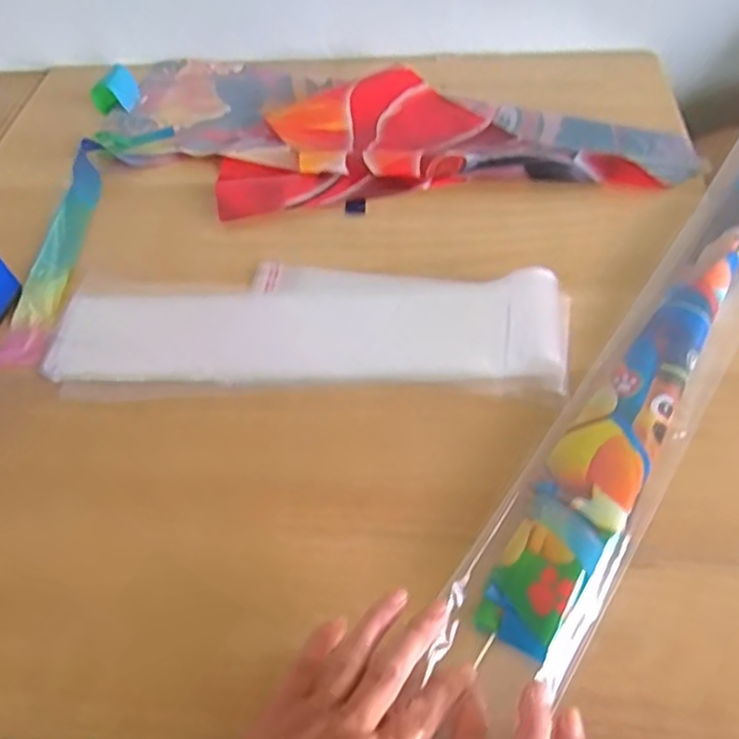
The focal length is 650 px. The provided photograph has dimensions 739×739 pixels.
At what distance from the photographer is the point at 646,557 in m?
0.42

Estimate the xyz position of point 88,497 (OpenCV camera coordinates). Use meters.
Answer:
(-0.198, 0.090, 0.459)

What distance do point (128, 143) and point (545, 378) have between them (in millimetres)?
546

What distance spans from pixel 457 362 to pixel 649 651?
0.23 meters

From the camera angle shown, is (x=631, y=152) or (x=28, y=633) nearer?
(x=28, y=633)

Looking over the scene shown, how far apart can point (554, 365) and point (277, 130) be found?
16.18 inches

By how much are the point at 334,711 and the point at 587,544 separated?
0.18m

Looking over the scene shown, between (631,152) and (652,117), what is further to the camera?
(652,117)

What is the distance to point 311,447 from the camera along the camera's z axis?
484mm

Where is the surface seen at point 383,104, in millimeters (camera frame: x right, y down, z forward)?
(15, -293, 721)

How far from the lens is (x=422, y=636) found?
1.171 feet

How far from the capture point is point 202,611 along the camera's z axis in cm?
41.5

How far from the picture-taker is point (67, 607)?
1.384 feet

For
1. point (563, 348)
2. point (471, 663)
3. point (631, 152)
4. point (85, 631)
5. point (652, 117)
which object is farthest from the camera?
point (652, 117)

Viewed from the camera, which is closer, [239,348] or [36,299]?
[239,348]

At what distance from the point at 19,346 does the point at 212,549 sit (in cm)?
27.9

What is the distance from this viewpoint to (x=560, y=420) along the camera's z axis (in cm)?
47.0

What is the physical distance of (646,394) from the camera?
46.9cm

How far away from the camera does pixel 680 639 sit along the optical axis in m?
0.39

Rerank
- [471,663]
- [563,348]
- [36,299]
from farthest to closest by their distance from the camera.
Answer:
[36,299], [563,348], [471,663]

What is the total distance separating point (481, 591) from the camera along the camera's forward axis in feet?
1.32

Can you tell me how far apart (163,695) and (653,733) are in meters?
0.28

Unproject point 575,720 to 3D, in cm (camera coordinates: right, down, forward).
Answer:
(10.6, 18.1, 33.5)
